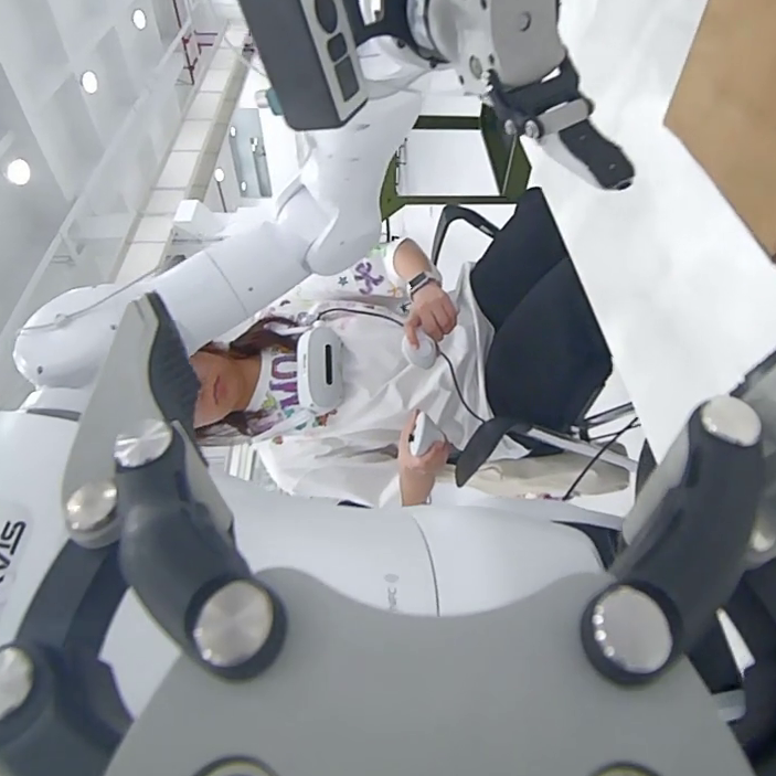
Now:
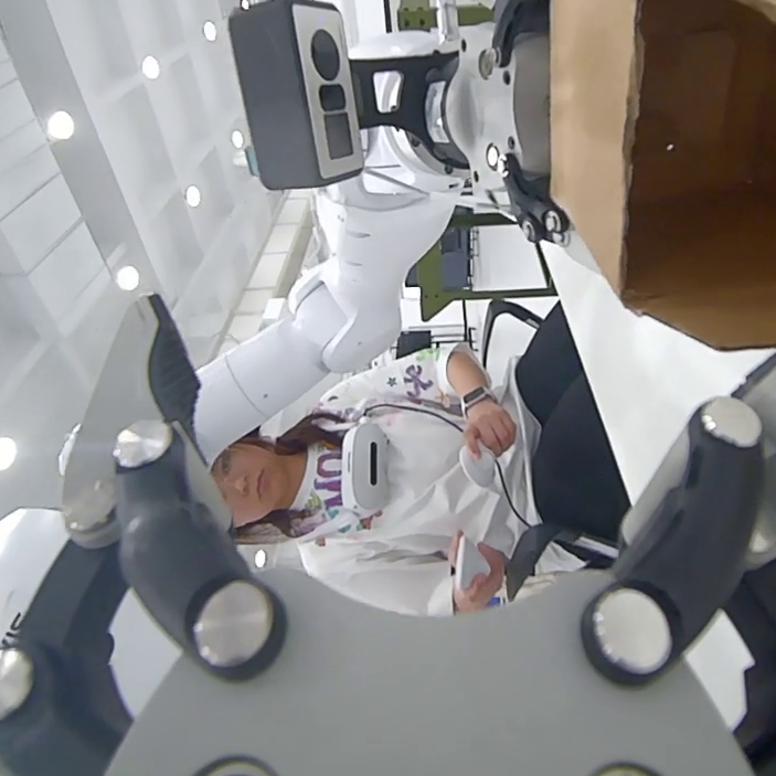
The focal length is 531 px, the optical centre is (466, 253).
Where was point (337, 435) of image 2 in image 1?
[290, 338]
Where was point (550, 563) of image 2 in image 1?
[499, 453]
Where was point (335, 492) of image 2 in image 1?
[290, 393]
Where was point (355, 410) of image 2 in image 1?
[309, 313]
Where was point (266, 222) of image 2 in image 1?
[175, 116]
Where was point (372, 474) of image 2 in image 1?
[327, 374]
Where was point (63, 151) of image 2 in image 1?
out of view
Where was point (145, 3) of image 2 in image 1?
out of view
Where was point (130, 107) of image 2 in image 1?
out of view
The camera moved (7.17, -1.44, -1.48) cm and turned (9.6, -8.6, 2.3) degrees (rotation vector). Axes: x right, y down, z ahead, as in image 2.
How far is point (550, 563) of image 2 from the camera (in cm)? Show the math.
Match in image 1: (499, 453)
Lens distortion: too large to triangulate
Estimated depth ≈ 87.4 cm
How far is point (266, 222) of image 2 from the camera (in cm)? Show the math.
Match in image 1: (175, 116)
Lens distortion: small
With the camera's turn undone = (175, 116) rotated by (-9.6, 8.6, -2.3) degrees = (274, 223)
Shift in x = 274 − 266 = 8 px, too small to triangulate
Estimated depth ≈ 658.5 cm
